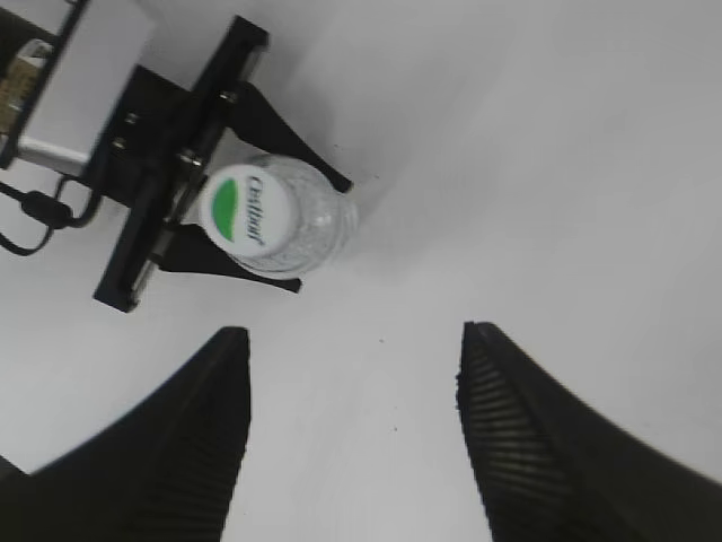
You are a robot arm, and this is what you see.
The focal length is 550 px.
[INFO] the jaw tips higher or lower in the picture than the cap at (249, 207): Lower.
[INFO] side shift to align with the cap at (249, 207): Left by 3.5 cm.
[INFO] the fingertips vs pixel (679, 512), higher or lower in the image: Higher.
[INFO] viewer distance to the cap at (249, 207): 18.5 cm.
